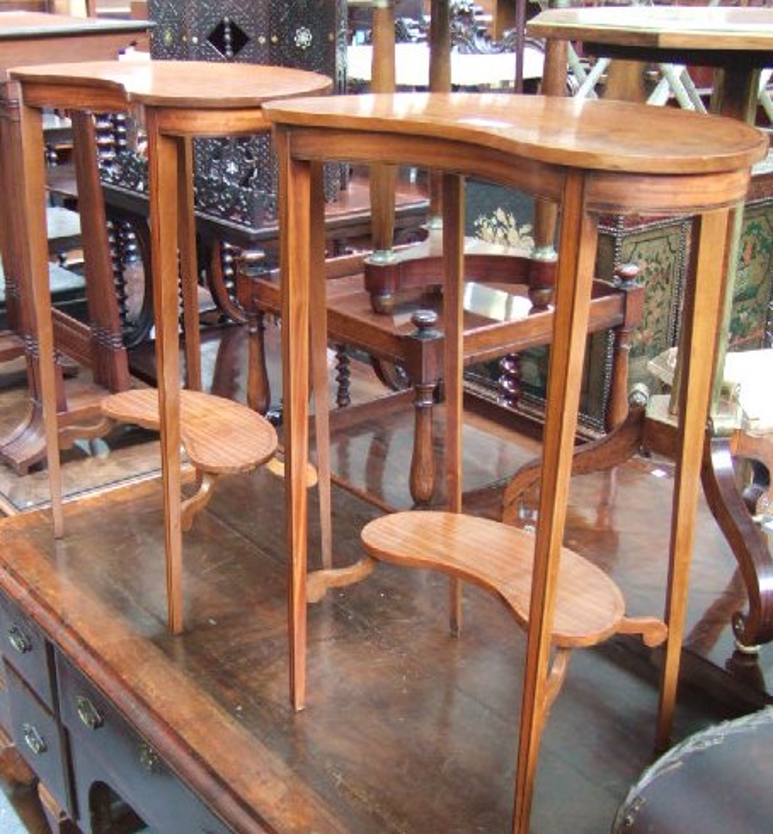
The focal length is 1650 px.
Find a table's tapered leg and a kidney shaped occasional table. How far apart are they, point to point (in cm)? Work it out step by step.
Table's tapered leg: at (295, 400), depth: about 193.6 cm
Kidney shaped occasional table: at (174, 245), depth: about 208.1 cm
Gap in the image plane: about 25.3 cm
Depth gap = 208.1 - 193.6 = 14.5 cm
Total distance = sqrt(gap in the image plane^2 + depth gap^2) = sqrt(25.3^2 + 14.5^2) = 29.2 cm
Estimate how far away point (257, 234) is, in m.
3.026
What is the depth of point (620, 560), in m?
2.406
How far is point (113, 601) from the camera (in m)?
2.286
